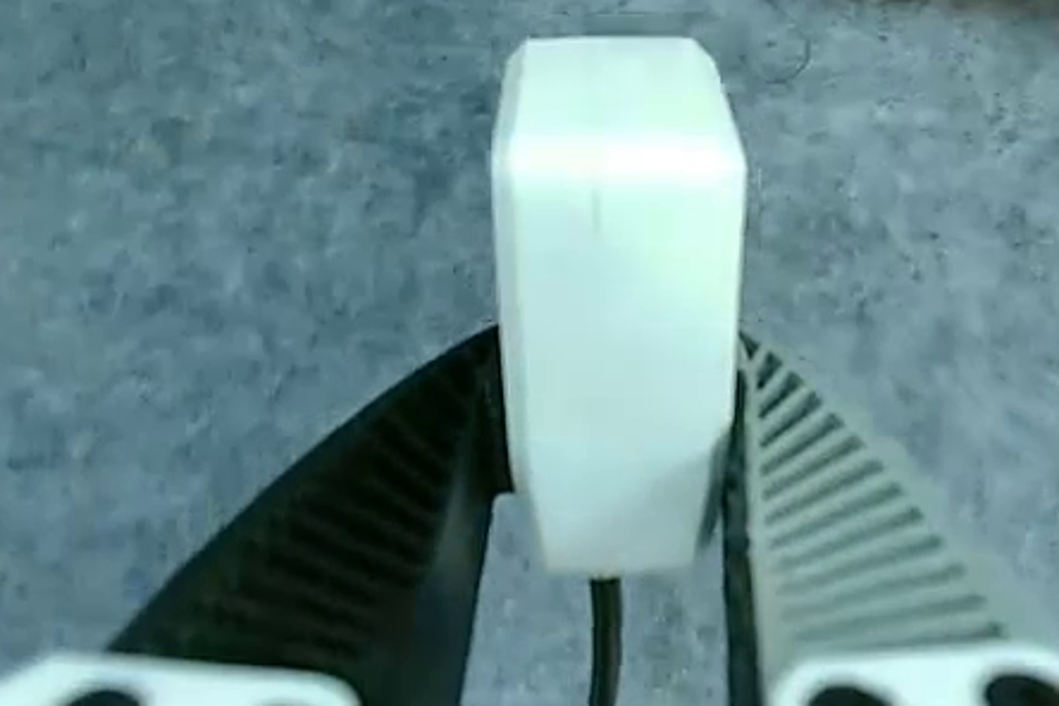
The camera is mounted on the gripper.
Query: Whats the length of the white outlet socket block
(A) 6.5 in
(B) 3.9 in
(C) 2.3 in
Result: C
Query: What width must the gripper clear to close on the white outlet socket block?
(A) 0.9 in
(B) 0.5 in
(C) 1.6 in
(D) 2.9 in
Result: A
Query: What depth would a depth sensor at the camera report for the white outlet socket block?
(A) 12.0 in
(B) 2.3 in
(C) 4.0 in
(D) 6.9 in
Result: C
